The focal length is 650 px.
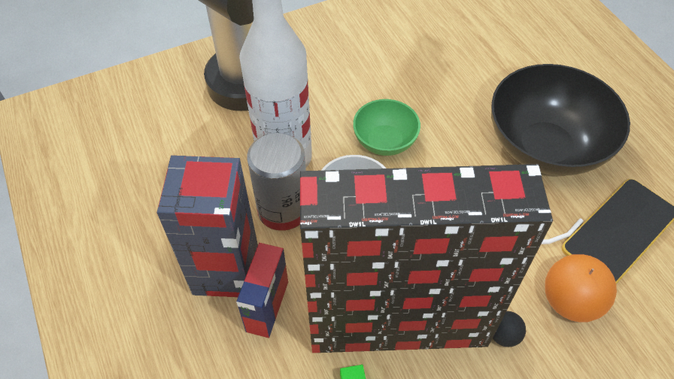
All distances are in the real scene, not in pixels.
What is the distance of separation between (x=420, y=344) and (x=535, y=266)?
0.603ft

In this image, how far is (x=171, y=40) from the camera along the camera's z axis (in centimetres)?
231.0

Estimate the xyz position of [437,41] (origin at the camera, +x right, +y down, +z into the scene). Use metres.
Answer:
(0.158, -0.232, 1.016)

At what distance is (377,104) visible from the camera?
90.2cm

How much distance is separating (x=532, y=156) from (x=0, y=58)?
2.079 metres

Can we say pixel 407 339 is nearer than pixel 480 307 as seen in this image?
No

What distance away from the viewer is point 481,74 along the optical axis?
0.975 meters

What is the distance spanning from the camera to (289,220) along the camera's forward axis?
0.800 meters

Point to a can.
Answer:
(277,179)

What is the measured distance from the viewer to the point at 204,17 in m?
2.380

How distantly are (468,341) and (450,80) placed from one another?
417 millimetres

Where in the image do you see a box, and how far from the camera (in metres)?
[263, 290], 0.681 metres

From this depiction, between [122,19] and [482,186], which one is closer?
[482,186]

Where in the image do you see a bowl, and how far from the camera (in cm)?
(559, 119), 91.7 cm

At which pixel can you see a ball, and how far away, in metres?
(510, 330), 0.704 metres

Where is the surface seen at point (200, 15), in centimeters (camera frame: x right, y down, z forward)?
(-50.4, -64.3, 238.7)

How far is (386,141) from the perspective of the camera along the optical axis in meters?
0.897

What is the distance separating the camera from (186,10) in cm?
240.1

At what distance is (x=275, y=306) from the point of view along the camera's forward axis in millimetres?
736

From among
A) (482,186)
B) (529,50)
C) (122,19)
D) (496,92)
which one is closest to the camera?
(482,186)

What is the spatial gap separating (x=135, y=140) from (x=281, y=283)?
0.324 m
